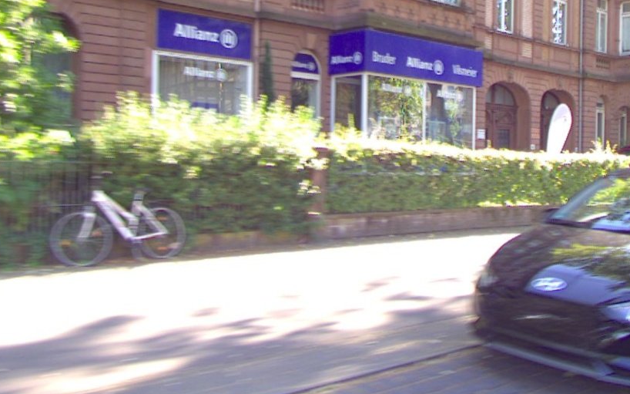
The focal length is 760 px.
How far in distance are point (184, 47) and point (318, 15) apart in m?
4.07

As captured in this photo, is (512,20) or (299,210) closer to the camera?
(299,210)

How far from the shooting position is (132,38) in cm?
1650

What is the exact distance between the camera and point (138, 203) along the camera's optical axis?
32.6 feet

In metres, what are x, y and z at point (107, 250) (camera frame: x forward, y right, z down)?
(9.92, -2.65, 0.65)

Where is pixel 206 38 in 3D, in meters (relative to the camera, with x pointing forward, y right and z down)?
(17.79, -2.50, -3.54)

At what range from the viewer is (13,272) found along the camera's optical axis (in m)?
8.78

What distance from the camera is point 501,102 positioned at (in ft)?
87.2

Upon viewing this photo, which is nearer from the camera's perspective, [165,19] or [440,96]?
[165,19]

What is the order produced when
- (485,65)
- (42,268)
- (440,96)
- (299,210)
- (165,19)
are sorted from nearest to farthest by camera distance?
(42,268), (299,210), (165,19), (440,96), (485,65)

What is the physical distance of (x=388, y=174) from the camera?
13220mm

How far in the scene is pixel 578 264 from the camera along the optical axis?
5.02 metres

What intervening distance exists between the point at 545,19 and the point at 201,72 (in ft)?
49.2

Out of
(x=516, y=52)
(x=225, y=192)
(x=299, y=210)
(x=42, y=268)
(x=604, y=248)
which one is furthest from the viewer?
(x=516, y=52)

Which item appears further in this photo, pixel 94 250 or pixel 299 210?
pixel 299 210

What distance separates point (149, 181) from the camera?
10.2 meters

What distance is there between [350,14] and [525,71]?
31.2 ft

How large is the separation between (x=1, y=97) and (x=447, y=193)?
25.9 feet

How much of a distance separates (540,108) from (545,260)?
23290 mm

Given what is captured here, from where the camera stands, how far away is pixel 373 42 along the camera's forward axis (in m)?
19.1

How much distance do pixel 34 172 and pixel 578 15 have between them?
968 inches

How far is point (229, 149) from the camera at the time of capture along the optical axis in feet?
35.9

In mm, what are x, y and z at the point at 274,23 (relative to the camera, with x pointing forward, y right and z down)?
(18808, -982, -4124)
